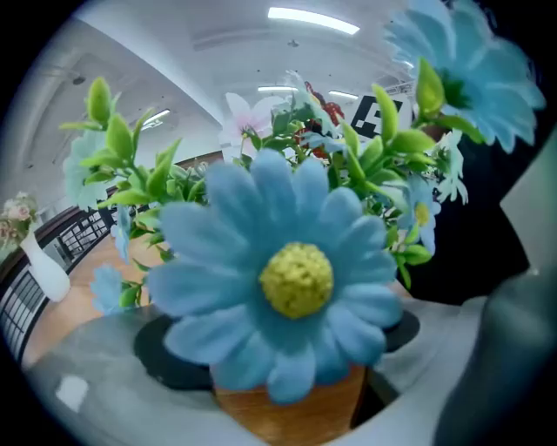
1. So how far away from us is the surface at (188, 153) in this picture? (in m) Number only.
3.67
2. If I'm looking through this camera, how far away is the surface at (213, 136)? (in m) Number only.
3.73
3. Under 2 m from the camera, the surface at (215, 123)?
Nope
